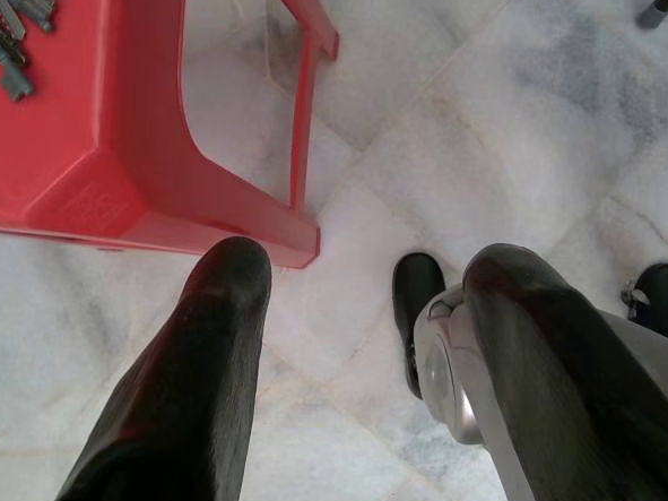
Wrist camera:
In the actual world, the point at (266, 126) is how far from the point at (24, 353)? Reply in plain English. Roughly 506 millimetres in a straight line.
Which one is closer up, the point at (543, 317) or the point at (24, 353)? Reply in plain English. The point at (543, 317), I think.
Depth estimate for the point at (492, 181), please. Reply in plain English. The point at (492, 181) sits about 619 millimetres away.
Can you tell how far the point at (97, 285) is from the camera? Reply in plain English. I'd estimate 685 millimetres.
